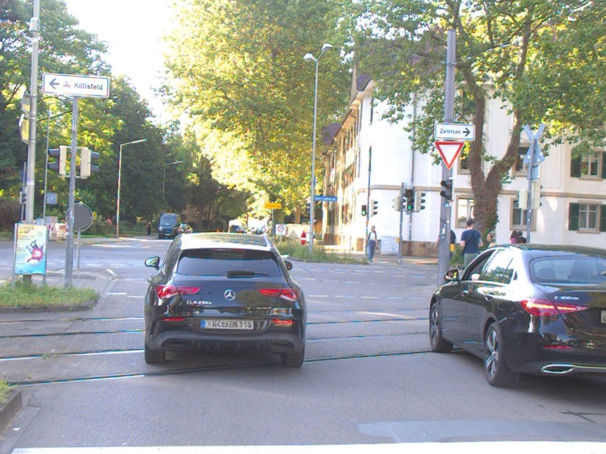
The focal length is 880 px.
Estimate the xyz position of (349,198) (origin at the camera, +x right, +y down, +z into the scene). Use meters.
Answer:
(3.70, -2.20, 71.25)

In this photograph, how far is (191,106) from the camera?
5974 cm

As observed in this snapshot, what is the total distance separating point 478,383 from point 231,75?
47.2 m

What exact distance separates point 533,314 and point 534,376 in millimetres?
739

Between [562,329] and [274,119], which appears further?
[274,119]

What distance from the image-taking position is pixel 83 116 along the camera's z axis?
58001 mm

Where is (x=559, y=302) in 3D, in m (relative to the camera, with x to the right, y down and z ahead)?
(2.34, 0.66, 8.21)

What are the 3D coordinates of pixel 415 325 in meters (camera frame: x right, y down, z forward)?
(1.88, 1.56, 14.89)

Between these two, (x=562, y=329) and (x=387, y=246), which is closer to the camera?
(x=562, y=329)

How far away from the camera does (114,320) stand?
13.6 meters

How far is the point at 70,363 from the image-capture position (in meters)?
9.47

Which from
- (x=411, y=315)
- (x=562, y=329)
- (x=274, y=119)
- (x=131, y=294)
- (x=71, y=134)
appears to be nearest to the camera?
(x=562, y=329)

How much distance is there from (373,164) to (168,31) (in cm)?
1812

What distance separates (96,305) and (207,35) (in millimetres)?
43547

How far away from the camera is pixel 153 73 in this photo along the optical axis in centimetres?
5869

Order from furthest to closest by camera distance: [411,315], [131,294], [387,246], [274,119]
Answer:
1. [274,119]
2. [387,246]
3. [131,294]
4. [411,315]

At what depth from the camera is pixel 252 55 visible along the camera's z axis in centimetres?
5470

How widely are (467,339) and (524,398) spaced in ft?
7.01

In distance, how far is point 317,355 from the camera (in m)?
10.9

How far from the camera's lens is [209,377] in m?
8.95

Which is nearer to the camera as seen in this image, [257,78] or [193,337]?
[193,337]

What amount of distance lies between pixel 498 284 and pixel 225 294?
3.05 metres

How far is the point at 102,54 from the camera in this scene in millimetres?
59165
